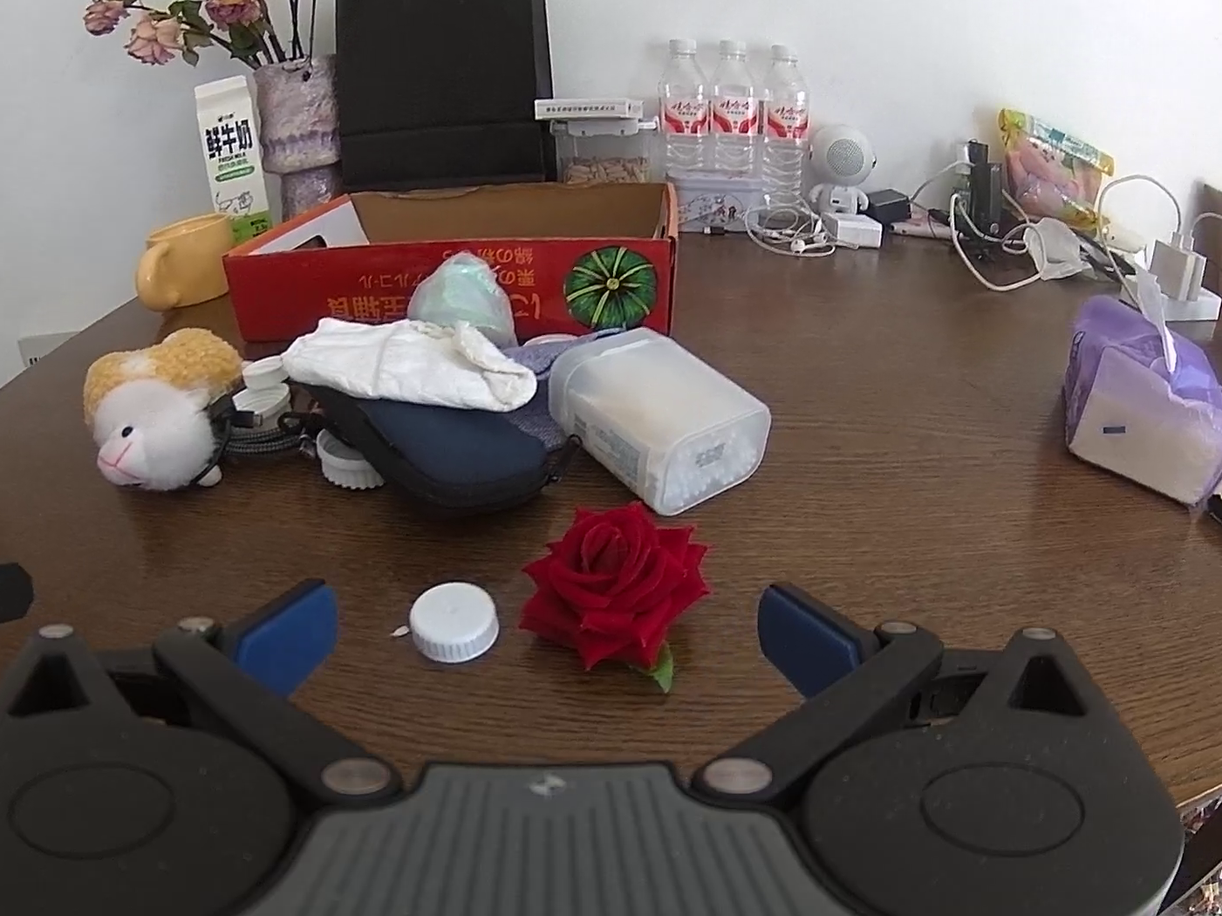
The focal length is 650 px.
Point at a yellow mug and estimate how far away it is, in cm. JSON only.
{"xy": [182, 261], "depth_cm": 54.6}
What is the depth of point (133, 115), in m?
0.814
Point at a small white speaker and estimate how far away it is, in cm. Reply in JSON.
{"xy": [842, 154], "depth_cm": 67.0}
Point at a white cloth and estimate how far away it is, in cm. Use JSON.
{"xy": [425, 364], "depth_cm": 28.1}
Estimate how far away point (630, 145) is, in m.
0.670
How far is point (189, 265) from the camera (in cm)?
55.2
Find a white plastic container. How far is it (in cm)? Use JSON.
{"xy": [677, 430], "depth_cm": 24.7}
